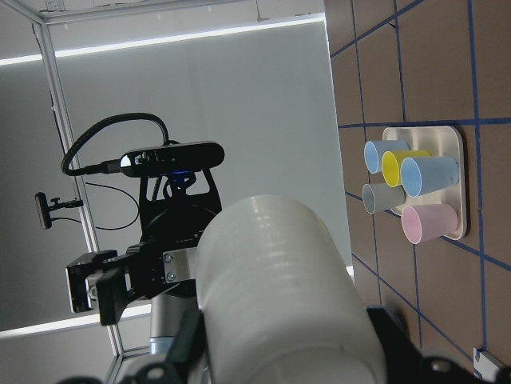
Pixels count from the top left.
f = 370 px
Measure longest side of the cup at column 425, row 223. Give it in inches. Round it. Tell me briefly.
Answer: 4 in.
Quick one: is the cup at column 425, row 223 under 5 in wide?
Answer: Yes
